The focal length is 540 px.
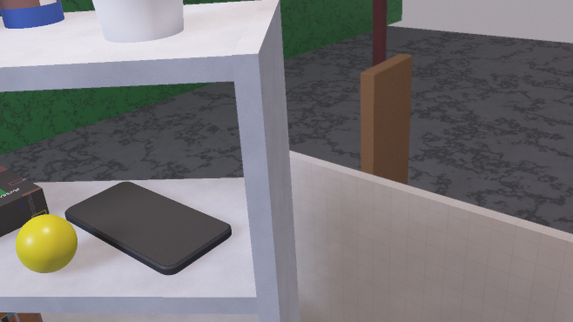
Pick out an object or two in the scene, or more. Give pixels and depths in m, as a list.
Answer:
- ball [46, 244]: 0.376 m
- phone [149, 226]: 0.434 m

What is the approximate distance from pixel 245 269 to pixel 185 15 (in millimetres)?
195

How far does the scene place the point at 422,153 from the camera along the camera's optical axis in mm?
2724

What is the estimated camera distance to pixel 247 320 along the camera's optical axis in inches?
22.85

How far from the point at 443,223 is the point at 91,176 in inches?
87.75

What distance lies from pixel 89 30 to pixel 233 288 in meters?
0.210

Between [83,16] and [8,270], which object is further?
[83,16]

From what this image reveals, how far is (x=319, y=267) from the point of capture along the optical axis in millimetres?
1083

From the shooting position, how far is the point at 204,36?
336mm

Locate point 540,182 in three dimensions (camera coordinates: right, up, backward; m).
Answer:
(1.098, -0.092, -2.406)

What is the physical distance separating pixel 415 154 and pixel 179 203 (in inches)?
93.37

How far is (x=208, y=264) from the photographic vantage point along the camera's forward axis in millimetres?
399

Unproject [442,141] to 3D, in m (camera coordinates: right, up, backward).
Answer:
(0.805, 0.102, -2.838)

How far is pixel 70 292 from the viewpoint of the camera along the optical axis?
377mm

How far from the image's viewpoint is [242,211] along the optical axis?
0.464 m

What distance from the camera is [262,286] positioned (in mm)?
359
